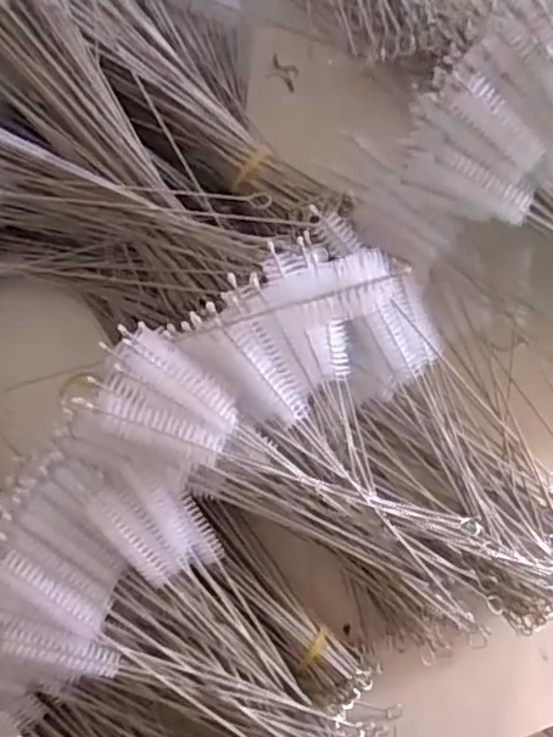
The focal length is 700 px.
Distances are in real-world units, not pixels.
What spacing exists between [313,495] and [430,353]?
9.9 centimetres

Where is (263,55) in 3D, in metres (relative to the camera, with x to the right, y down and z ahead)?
(-0.004, -0.185, 0.474)

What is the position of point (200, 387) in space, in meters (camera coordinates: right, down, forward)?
(-0.031, 0.011, 0.305)

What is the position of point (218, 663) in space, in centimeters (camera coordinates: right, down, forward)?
(-2.9, 14.8, 33.3)

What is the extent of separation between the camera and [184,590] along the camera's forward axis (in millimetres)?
338

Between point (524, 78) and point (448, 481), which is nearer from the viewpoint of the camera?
point (524, 78)

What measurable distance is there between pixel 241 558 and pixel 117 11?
272 mm

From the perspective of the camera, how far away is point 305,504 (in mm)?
336

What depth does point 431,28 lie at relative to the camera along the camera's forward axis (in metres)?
0.424

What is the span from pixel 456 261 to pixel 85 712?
316 mm

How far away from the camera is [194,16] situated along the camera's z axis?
444mm

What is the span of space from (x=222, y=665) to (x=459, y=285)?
24.7 cm

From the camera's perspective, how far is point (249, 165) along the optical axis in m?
0.391

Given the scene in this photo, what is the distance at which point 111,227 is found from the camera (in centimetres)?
37.7

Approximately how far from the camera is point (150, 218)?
366 millimetres

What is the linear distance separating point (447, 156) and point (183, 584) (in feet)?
0.777

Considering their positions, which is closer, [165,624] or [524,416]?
[165,624]

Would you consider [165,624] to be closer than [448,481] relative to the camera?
Yes

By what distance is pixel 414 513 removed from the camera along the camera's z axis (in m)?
0.342

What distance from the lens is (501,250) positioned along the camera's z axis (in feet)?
1.335

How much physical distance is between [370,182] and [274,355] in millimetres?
117
